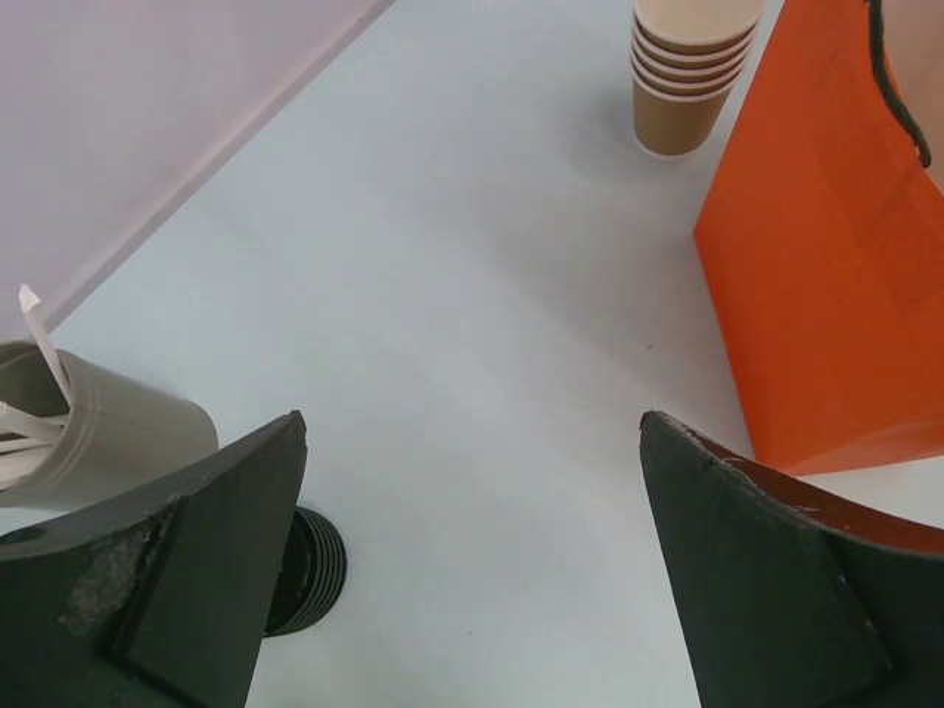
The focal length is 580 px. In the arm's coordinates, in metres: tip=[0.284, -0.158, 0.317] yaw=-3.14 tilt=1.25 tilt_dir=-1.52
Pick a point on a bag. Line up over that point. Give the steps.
Bag: at (820, 227)
Going straight down, the gripper lands at: (544, 524)
Gap right in the image ≈ 0.152 m
Gap up in the image ≈ 0.122 m
Image right, in the arm's axes = (cos(yaw), sin(yaw)) = (cos(-3.14), sin(-3.14)) = (-1.000, -0.002)
Image up, in the arm's axes = (-sin(yaw), cos(yaw)) = (0.002, -1.000)
Move = gap right · image right + gap up · image up = 0.152 · (-1.000, -0.002) + 0.122 · (0.002, -1.000) = (-0.152, -0.122) m
Goal = tip + move = (0.284, -0.158) + (-0.152, -0.122) = (0.132, -0.280) m
Distance to move = √((-0.152)² + (-0.122)²) = 0.195 m
Lined up before the move (within 0.02 m)? 0.195 ≥ 0.02, so no
